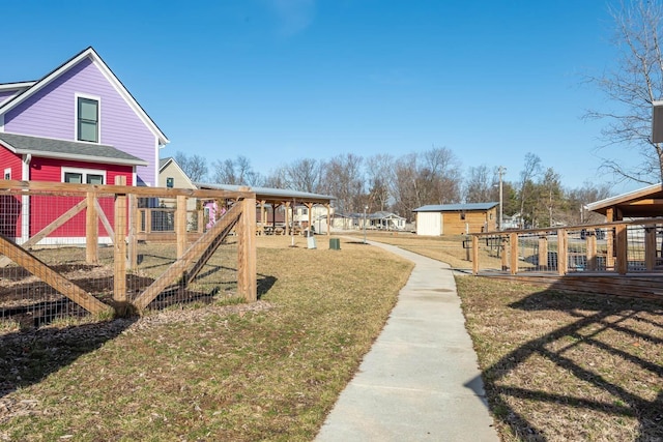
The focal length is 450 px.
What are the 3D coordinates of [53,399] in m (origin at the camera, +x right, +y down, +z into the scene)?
(-2.10, 1.34, 3.39)

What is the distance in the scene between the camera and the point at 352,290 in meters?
9.36

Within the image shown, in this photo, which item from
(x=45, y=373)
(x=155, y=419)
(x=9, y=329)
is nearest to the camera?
(x=155, y=419)

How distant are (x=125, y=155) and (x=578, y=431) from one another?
17.2 m

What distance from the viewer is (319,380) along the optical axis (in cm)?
410

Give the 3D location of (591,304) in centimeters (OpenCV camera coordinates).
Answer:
(477, 154, 827)

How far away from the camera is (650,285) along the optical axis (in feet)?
28.1

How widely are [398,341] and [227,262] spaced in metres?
7.51

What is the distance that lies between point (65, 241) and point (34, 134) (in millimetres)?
5145

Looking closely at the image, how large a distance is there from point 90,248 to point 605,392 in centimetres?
1061

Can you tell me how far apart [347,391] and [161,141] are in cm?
1866

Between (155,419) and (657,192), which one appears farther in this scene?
(657,192)

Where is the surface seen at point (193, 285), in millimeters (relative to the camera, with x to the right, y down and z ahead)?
(-2580, 1198, 8398)

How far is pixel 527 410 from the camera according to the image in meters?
3.51

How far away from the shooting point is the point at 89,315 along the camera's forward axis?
567 cm

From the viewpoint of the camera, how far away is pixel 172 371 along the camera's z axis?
412 centimetres

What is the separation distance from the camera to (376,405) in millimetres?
3600

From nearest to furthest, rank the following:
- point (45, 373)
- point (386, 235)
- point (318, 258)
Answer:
point (45, 373) → point (318, 258) → point (386, 235)

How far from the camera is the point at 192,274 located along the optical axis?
26.5 feet

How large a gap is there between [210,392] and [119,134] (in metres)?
17.1

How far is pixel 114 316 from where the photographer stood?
567 centimetres

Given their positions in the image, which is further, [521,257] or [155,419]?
[521,257]
